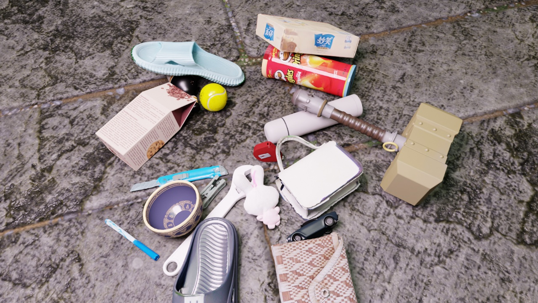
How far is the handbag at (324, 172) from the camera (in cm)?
78.0
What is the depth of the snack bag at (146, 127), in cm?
86.6
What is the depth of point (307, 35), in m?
0.916
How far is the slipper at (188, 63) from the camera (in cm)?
92.3
